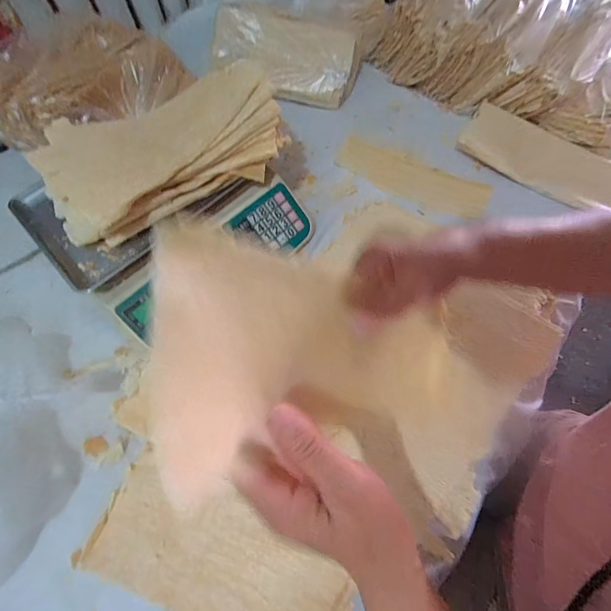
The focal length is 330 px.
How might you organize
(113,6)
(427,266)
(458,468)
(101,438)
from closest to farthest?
(427,266), (458,468), (101,438), (113,6)

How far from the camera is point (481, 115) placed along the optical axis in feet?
1.972

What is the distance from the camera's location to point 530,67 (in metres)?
0.562

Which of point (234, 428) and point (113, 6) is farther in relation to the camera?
point (113, 6)

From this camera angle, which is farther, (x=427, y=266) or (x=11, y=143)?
(x=11, y=143)

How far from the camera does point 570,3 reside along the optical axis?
0.609 meters

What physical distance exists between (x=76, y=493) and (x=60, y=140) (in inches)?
17.57

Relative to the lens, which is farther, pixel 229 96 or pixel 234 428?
pixel 229 96

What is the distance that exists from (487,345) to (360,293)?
28.3 cm

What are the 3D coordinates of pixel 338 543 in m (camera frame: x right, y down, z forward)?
(0.017, 0.123, 0.171)

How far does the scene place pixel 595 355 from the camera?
3.265 ft

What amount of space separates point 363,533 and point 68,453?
0.422 metres

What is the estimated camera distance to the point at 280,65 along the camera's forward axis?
26.90 inches

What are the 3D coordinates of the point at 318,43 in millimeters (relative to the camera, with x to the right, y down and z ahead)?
(27, -522, 665)

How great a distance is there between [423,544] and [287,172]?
59.8 centimetres

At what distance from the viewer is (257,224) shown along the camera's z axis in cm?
49.7

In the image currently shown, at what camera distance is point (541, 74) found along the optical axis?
559 mm

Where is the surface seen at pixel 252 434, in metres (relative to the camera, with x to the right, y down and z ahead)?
(-0.029, 0.071, 0.183)

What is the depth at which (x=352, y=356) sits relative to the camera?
0.265 meters

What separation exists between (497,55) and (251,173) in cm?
49.4

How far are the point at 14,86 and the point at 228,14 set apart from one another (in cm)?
41.7

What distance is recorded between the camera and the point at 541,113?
1.944ft

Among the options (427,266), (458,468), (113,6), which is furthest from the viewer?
(113,6)
